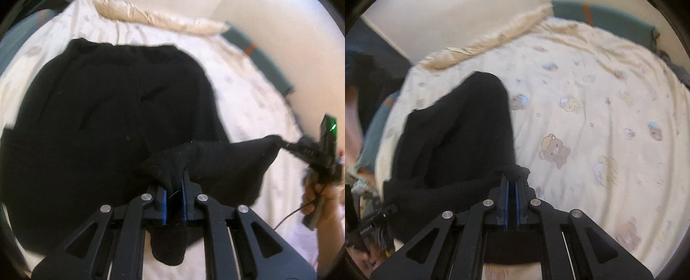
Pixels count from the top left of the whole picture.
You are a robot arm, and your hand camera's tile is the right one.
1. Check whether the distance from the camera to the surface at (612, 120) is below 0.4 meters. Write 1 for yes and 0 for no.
1
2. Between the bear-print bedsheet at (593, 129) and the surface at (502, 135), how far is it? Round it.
About 0.20 meters
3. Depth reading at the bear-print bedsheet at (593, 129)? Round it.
About 0.24 meters
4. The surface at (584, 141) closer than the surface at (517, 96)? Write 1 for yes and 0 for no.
1
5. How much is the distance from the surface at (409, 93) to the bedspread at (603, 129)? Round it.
About 0.95 meters
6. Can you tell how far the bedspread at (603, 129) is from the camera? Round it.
About 0.23 meters
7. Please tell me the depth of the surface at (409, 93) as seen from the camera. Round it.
About 0.59 meters
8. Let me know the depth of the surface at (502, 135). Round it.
About 0.30 meters
